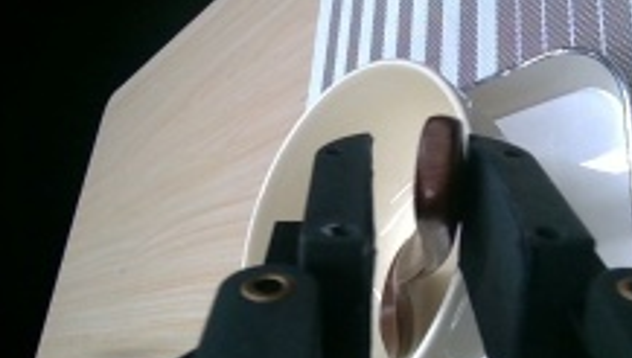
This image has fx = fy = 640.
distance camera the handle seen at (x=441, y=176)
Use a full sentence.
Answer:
In this image, the depth of the handle seen at (x=441, y=176) is roughly 10.7 centimeters.
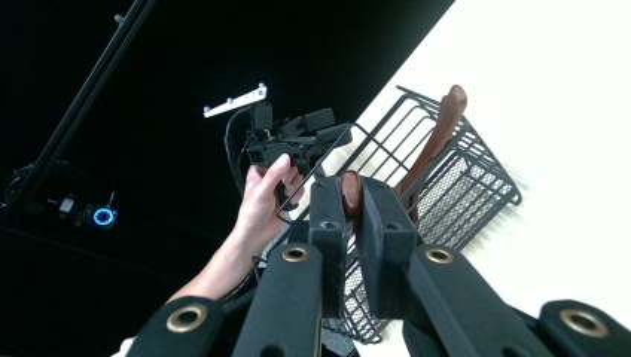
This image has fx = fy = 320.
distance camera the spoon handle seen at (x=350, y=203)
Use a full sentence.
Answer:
In this image, the depth of the spoon handle seen at (x=350, y=203) is roughly 10.2 centimeters.
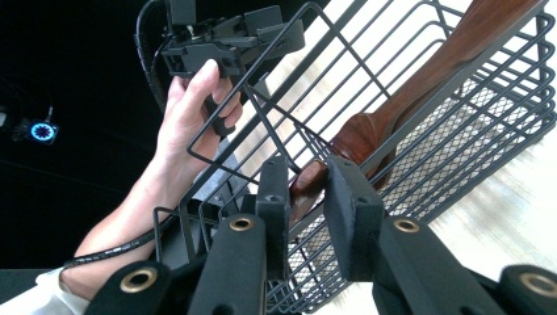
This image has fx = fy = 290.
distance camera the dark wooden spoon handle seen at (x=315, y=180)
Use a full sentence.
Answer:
In this image, the depth of the dark wooden spoon handle seen at (x=315, y=180) is roughly 9.7 centimeters.
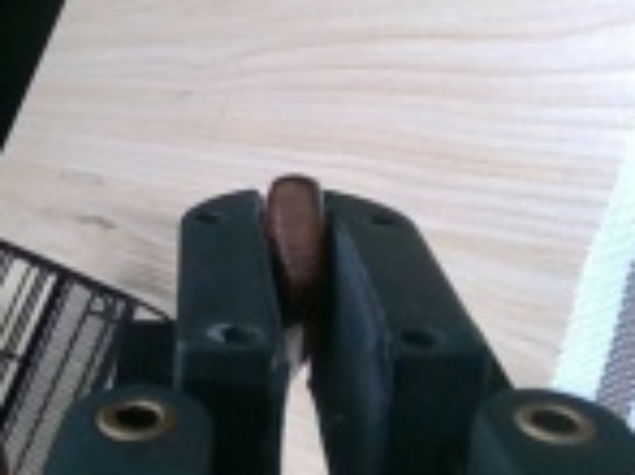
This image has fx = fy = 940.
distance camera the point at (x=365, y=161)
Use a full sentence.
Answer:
In this image, the depth of the point at (x=365, y=161) is roughly 38.8 centimeters.
